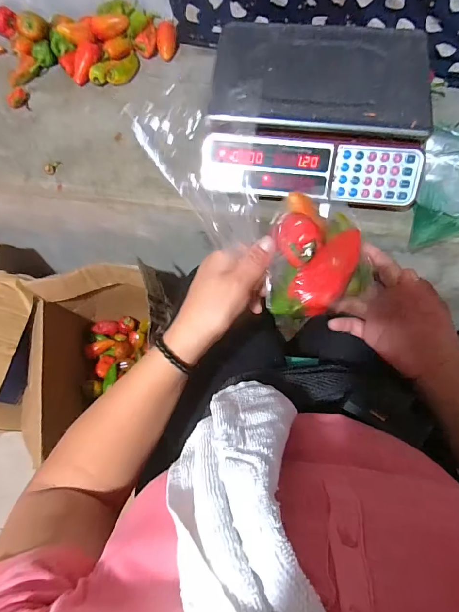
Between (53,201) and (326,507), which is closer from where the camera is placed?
(326,507)

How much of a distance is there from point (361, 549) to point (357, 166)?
0.54 metres

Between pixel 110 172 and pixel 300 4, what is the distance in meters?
0.47

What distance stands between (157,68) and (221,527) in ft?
2.78

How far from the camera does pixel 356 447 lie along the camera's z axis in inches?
11.17

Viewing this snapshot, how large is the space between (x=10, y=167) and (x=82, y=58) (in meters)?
0.28

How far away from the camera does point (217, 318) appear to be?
0.31 m

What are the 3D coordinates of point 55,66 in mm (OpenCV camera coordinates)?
(-369, -505, 771)

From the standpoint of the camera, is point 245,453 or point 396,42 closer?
point 245,453

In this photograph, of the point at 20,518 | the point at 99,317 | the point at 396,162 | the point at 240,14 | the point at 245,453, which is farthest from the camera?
the point at 99,317

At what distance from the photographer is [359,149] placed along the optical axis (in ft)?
1.85

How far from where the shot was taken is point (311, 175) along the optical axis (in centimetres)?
58.5

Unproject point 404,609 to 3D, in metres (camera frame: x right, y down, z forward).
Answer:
(0.075, 0.131, 0.154)

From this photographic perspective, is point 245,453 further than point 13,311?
No

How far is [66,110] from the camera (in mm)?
729

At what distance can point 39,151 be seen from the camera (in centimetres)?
69.0

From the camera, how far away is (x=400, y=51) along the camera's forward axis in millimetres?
650

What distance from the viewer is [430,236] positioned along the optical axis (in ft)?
1.99

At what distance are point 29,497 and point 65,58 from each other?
2.688ft

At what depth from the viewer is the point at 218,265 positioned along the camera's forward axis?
0.32 meters

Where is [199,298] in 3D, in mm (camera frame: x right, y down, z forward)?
(-27, -7, 319)

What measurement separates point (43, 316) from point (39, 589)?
0.67 m

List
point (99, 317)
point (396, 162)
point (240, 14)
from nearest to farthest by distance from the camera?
point (396, 162), point (240, 14), point (99, 317)
